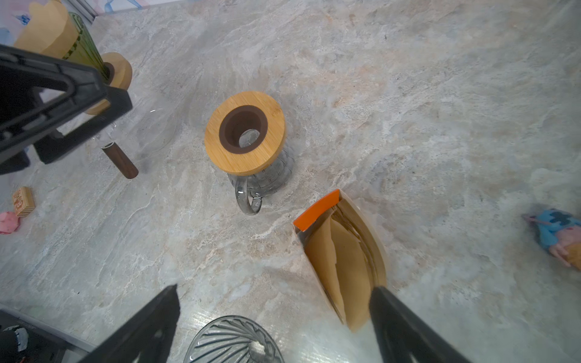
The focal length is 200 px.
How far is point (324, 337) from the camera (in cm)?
25.3
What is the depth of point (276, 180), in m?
0.302
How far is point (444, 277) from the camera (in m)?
0.243
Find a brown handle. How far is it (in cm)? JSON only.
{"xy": [112, 149], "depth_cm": 32.0}
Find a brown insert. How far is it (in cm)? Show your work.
Location: (247, 117)
Edges: (219, 129), (267, 129)
Size in the image = 267 − 219 = 48 px
Physical size ≈ 5.9 cm
Depth = focal length × physical size ÷ size in the image = 200 × 5.9 ÷ 48 = 24.6 cm
